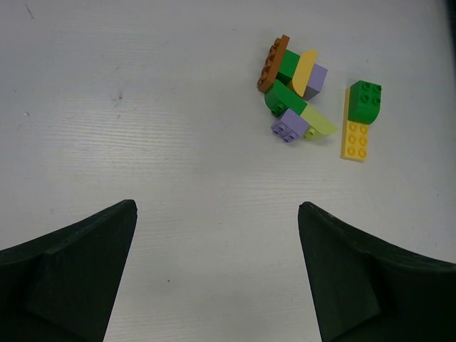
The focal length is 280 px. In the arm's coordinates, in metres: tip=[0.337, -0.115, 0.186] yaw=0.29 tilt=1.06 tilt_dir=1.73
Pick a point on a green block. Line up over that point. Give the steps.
Green block: at (365, 92)
Where the gripper would land: (186, 214)
Error right in the picture ≈ 0.212 m
Error up in the picture ≈ 0.151 m
Picture right, in the arm's axes = (cos(yaw), sin(yaw)) = (cos(0.29), sin(0.29)) = (0.958, 0.286)
Picture up, in the arm's axes = (-sin(yaw), cos(yaw)) = (-0.286, 0.958)
Move = error right × picture right + error up × picture up = 0.212 × (0.958, 0.286) + 0.151 × (-0.286, 0.958) = (0.160, 0.205) m
Goal = tip + move = (0.337, -0.115) + (0.160, 0.205) = (0.497, 0.090) m
Length of the move = √(0.160² + 0.205²) = 0.260 m
Already lined up (within 0.02 m)? 0.260 ≥ 0.02, so no
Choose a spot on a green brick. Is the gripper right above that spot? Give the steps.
Green brick: at (290, 60)
Where the gripper would land: (186, 214)
Error right in the picture ≈ 0.112 m
Error up in the picture ≈ 0.179 m
Picture right, in the arm's axes = (cos(yaw), sin(yaw)) = (cos(0.29), sin(0.29)) = (0.958, 0.286)
Picture up, in the arm's axes = (-sin(yaw), cos(yaw)) = (-0.286, 0.958)
Move = error right × picture right + error up × picture up = 0.112 × (0.958, 0.286) + 0.179 × (-0.286, 0.958) = (0.056, 0.204) m
Goal = tip + move = (0.337, -0.115) + (0.056, 0.204) = (0.393, 0.089) m
Length of the move = √(0.056² + 0.204²) = 0.212 m
Lined up (within 0.02 m)? 0.212 ≥ 0.02, so no
